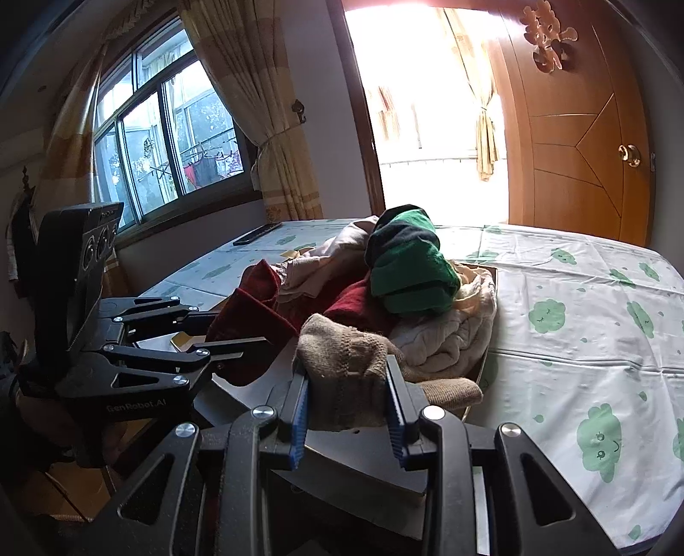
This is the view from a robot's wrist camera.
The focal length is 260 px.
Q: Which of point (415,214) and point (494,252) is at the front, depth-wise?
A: point (415,214)
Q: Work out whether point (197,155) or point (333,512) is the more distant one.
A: point (197,155)
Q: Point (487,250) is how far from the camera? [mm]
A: 351 mm
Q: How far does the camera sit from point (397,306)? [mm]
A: 166 mm
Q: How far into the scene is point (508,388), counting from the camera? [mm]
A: 156 mm
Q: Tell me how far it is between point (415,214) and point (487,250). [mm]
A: 214 mm
